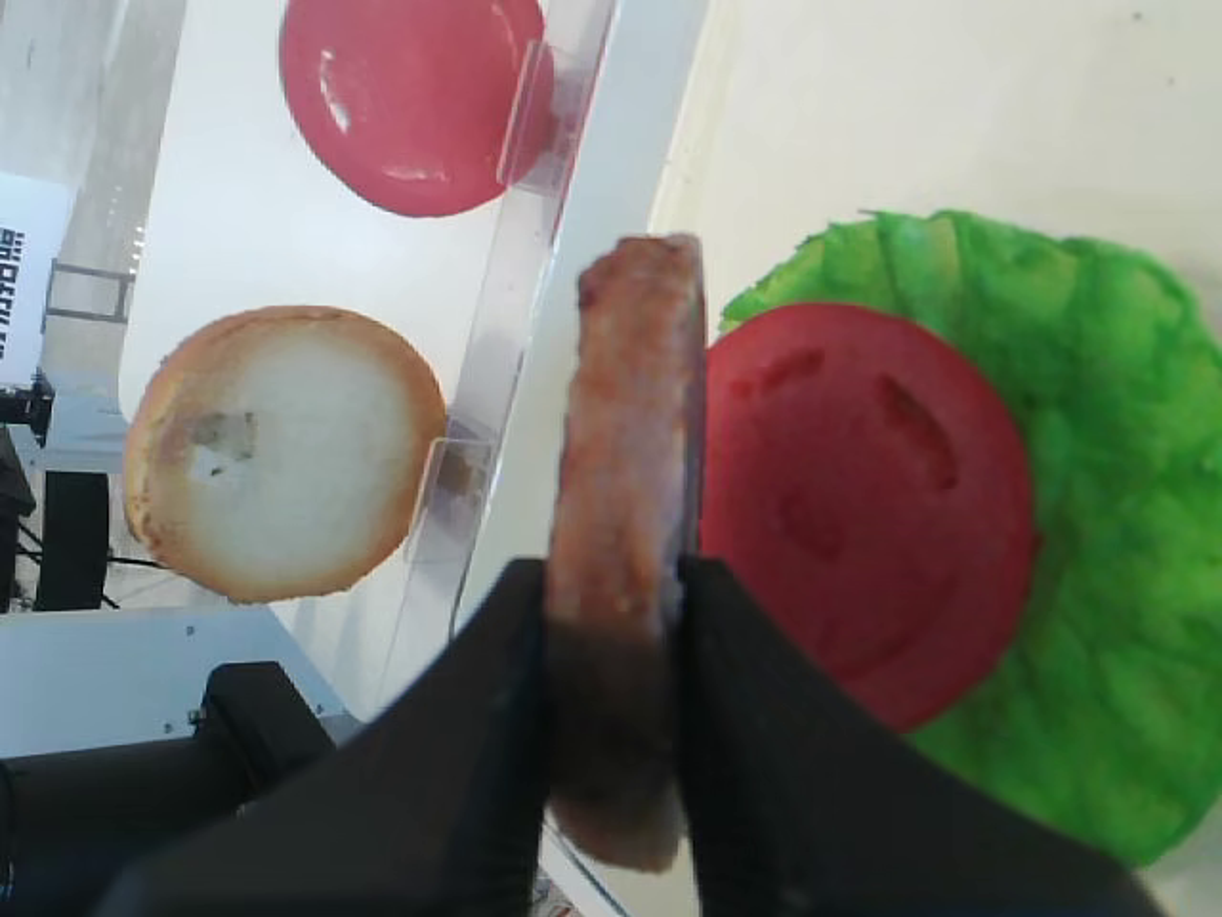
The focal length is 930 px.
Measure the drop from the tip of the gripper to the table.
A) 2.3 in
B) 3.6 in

B) 3.6 in

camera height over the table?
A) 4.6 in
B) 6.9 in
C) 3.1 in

B) 6.9 in

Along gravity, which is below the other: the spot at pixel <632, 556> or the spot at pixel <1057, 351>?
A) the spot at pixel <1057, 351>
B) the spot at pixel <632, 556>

A) the spot at pixel <1057, 351>

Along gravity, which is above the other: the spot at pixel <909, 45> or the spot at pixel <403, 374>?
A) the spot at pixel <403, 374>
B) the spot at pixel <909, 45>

A) the spot at pixel <403, 374>

